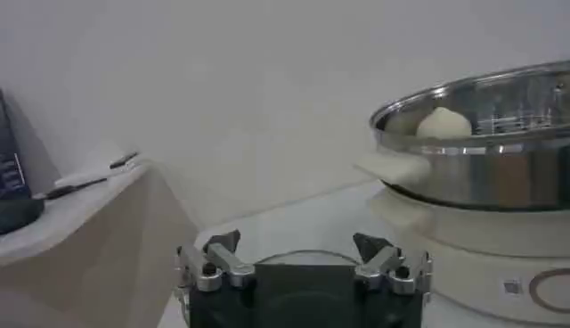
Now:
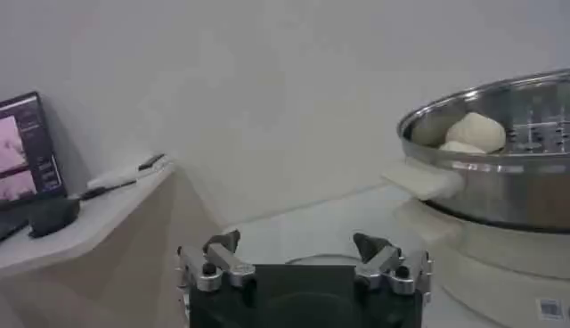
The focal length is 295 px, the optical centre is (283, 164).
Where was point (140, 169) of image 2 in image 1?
[111, 167]
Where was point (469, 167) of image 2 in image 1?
[437, 151]
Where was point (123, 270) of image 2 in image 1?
[92, 276]
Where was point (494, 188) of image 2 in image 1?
[459, 170]
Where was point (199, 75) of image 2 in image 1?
[174, 72]
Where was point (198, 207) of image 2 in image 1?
[173, 207]
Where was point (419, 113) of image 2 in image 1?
[390, 108]
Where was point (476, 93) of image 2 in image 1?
[443, 89]
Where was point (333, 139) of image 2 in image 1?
[310, 137]
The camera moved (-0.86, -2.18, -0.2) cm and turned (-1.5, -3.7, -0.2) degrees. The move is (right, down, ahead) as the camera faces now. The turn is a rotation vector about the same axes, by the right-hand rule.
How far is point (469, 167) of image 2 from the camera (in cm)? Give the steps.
In image 1: (437, 151)
Lens distortion: small
Corrected for the turn = (437, 151) rotated by (1.5, 3.7, 0.2) degrees = (462, 143)
Parallax in y = 143 − 167 = -24 px
Pixels from centre = 143 − 164 = -21 px
Depth = (focal length × move down − pixels from centre × move ahead) ÷ parallax = (295 × (-2.18) − (-21) × (-0.2)) ÷ (-24) = (-643.1 − 4.2) ÷ (-24) = -647.3 ÷ (-24) = 27.0 cm
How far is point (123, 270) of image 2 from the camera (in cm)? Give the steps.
In image 1: (92, 276)
Lens distortion: small
Corrected for the turn = (92, 276) rotated by (1.5, 3.7, 0.2) degrees = (119, 263)
Parallax in y = 263 − 270 = -7 px, too small to triangulate
Depth ≈ 84.0 cm
